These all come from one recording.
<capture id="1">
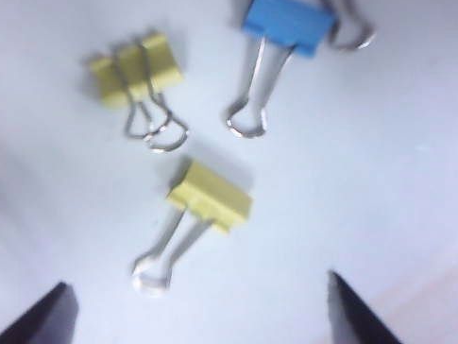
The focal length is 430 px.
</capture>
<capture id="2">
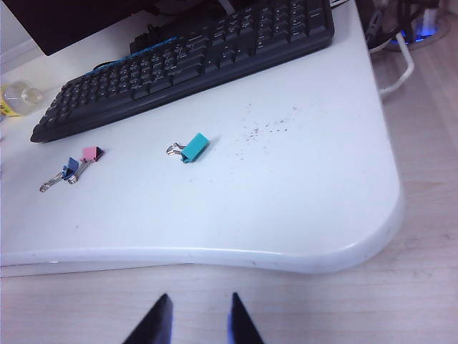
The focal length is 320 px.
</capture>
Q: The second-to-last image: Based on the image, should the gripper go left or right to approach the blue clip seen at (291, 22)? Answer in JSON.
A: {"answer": "right"}
